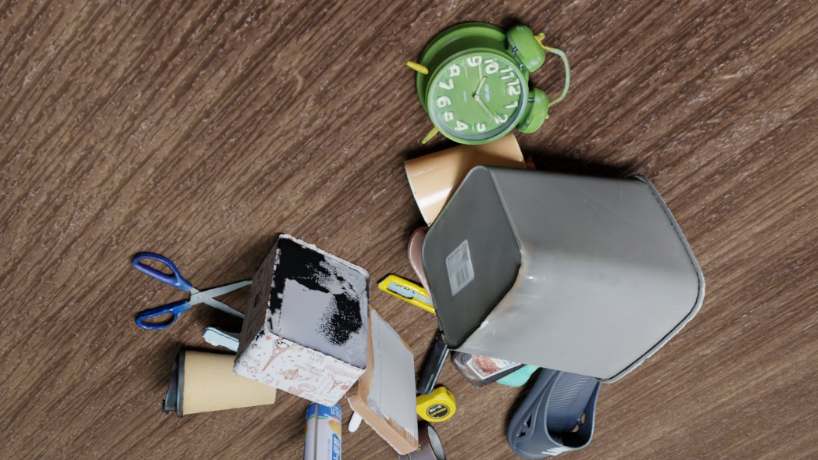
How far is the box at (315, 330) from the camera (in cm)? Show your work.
Edges: (279, 235), (413, 450)
Physical size parallel to the image plane ≈ 30.9 cm
Size in pixels = √((413 − 279)² + (450 − 235)²) = 253 px
Focal length ≈ 720 px
Depth = focal length × physical size / size in pixels = 720 × 30.9 / 253 = 87.9 cm
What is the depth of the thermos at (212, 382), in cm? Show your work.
Edges: (170, 381), (276, 394)
Physical size parallel to the image plane ≈ 14.4 cm
Size in pixels = √((276 − 170)² + (394 − 381)²) = 107 px
Depth = focal length × physical size / size in pixels = 720 × 14.4 / 107 = 96.9 cm
